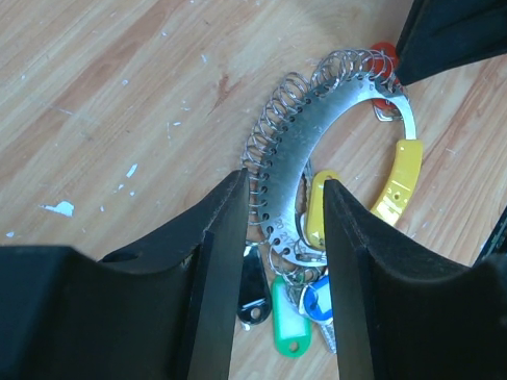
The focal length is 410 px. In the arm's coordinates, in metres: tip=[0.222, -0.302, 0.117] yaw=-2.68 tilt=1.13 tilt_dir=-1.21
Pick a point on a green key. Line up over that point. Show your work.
Green key: at (292, 325)
Going straight down, the gripper lands at: (251, 205)
Gap right in the picture ≈ 0.026 m
Gap up in the picture ≈ -0.069 m
Picture right, in the arm's axes = (cos(yaw), sin(yaw)) = (cos(-2.68), sin(-2.68)) = (-0.895, -0.445)
Picture up, in the arm's axes = (-sin(yaw), cos(yaw)) = (0.445, -0.895)
Move = gap right × picture right + gap up × picture up = 0.026 × (-0.895, -0.445) + (-0.069) × (0.445, -0.895) = (-0.054, 0.050) m
New position = tip + move = (0.222, -0.302) + (-0.054, 0.050) = (0.168, -0.252) m
Distance to move = √((-0.054)² + 0.050²) = 0.074 m
Lined up before moving (within 0.02 m)? 0.074 ≥ 0.02, so no
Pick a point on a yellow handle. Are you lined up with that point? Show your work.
Yellow handle: at (388, 207)
Going straight down, the gripper lands at: (251, 205)
Gap right in the picture ≈ 0.084 m
Gap up in the picture ≈ 0.001 m
Picture right, in the arm's axes = (cos(yaw), sin(yaw)) = (cos(-2.68), sin(-2.68)) = (-0.895, -0.445)
Picture up, in the arm's axes = (-sin(yaw), cos(yaw)) = (0.445, -0.895)
Move = gap right × picture right + gap up × picture up = 0.084 × (-0.895, -0.445) + 0.001 × (0.445, -0.895) = (-0.075, -0.038) m
New position = tip + move = (0.222, -0.302) + (-0.075, -0.038) = (0.147, -0.340) m
Distance to move = √((-0.075)² + (-0.038)²) = 0.084 m
Lined up (within 0.02 m)? 0.084 ≥ 0.02, so no
